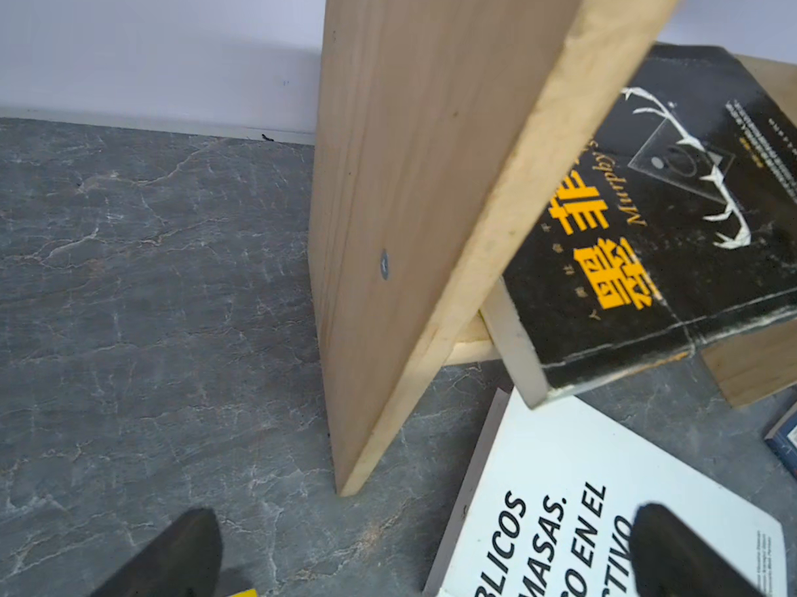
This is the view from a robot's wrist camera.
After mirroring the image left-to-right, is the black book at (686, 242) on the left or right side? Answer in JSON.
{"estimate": "left"}
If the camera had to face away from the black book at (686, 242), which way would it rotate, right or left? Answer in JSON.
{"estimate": "left"}
